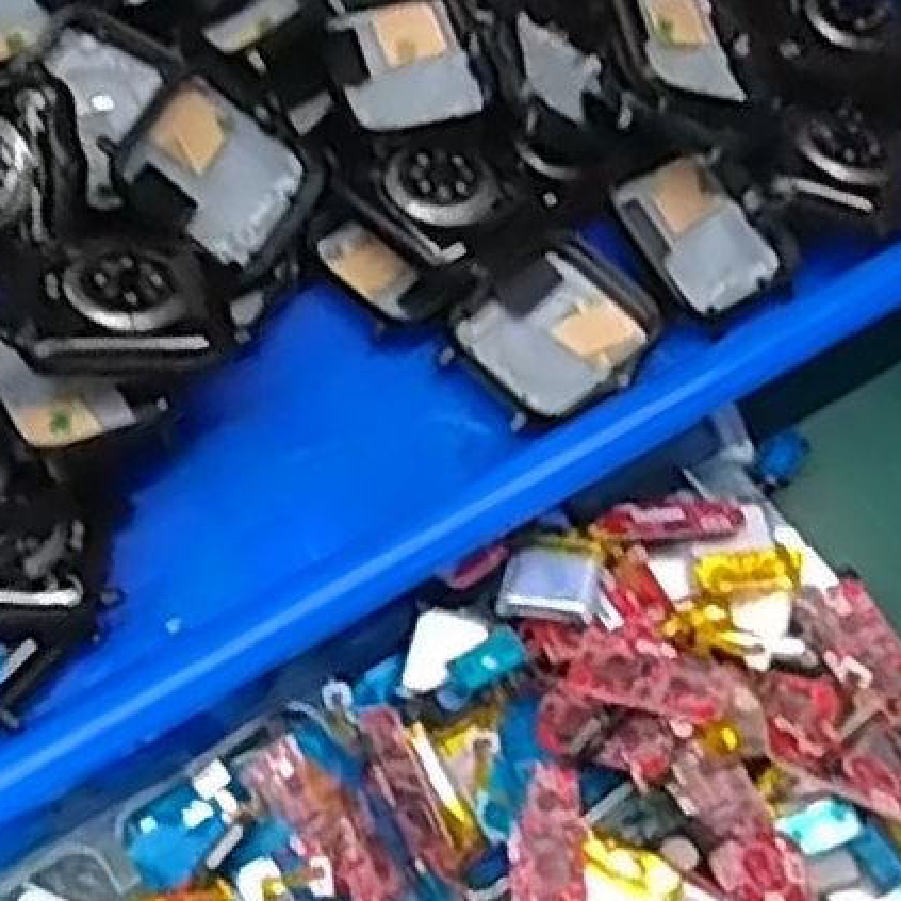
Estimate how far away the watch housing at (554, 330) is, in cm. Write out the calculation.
Edges: (494, 273), (620, 390)
Physical size ≈ 3.8 cm
Size in the image = √((620 − 494)² + (390 − 273)²) = 172 px
Focal length ≈ 1470 px
Depth = focal length × physical size ÷ size in the image = 1470 × 3.8 ÷ 172 = 32.5 cm
